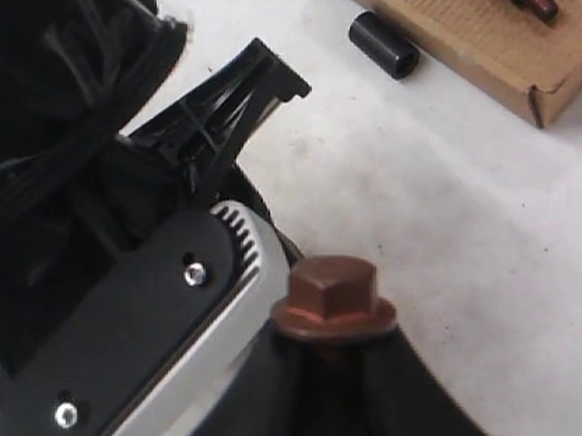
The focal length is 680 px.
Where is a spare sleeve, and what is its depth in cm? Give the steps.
Position in the image: (384, 44)
Edges: (355, 19), (413, 69)
Size in the image = √((413 − 355)² + (69 − 19)²) = 77 px
Actual size ≈ 3.8 cm
Distance = focal length × actual size ÷ size in the image = 680 × 3.8 ÷ 77 = 33.6 cm
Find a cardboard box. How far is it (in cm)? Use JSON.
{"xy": [486, 69], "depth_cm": 27.3}
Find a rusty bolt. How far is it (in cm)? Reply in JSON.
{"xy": [332, 303], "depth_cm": 10.4}
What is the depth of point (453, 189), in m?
0.303
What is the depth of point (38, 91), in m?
0.159
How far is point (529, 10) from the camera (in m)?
0.318
